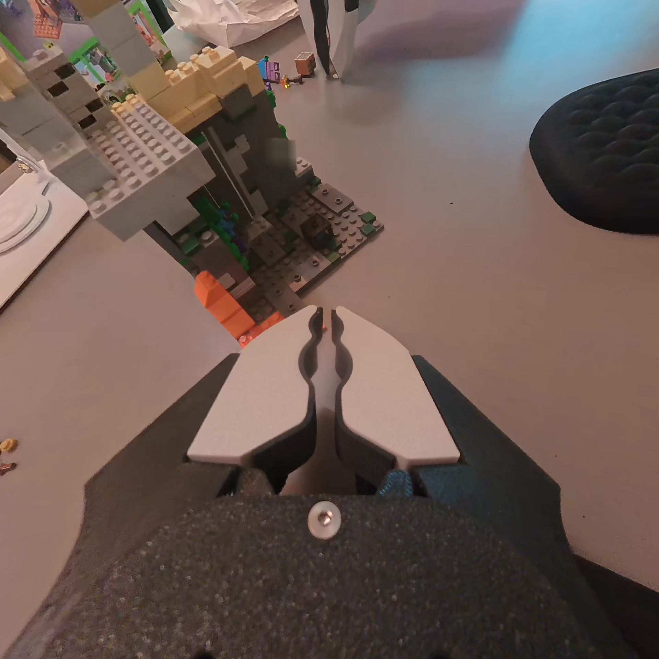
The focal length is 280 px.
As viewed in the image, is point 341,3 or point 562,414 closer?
point 562,414

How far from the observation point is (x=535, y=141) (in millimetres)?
196

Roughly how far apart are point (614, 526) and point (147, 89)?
0.286 m

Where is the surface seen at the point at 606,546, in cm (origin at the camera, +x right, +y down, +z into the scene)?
(10.8, 8.5, 10.8)

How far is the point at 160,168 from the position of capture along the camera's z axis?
11.0 cm

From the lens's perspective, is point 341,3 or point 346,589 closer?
point 346,589

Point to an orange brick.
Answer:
(221, 303)

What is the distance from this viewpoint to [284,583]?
42 millimetres

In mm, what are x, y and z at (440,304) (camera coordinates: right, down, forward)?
(66, -15, 165)

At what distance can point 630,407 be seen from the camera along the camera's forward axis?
0.410 feet

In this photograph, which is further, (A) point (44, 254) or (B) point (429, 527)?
(A) point (44, 254)

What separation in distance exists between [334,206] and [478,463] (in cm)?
19.3

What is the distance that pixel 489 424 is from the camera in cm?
7.2

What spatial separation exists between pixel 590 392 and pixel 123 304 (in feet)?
1.002

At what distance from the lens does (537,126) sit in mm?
197

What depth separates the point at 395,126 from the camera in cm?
24.5

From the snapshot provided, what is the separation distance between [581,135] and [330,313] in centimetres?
19.4

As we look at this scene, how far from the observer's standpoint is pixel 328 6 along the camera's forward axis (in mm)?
248
